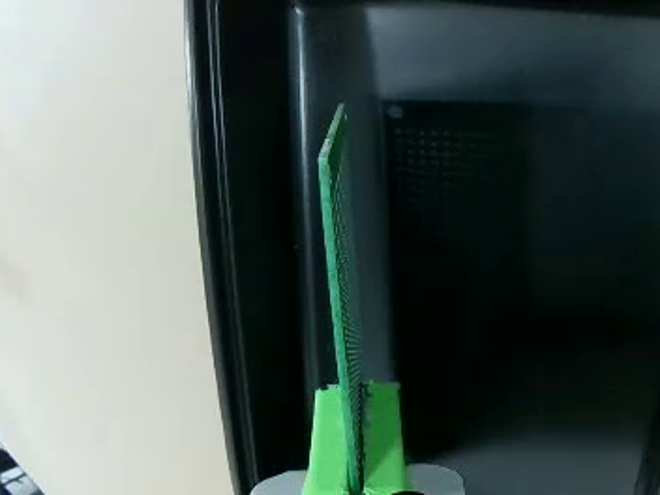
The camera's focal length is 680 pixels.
1. Work out how far pixel (x=81, y=445) is from the camera's viewpoint. Use mm.
428
2. Pixel (x=651, y=14) or pixel (x=59, y=450): which one is nearer the camera?
pixel (x=651, y=14)
3. What depth would a depth sensor at the camera report for pixel (x=149, y=469)? Use mm.
355
4. Calculate the distance from pixel (x=149, y=469) to pixel (x=70, y=417). Use mm.
103
5. For this image, determine the depth of pixel (x=426, y=122). Use mm.
166
6. Work out how far pixel (x=70, y=417) is from the camera's viewpoint. Use mm.
426
7. Give me the depth of pixel (x=102, y=246). Use mm.
315
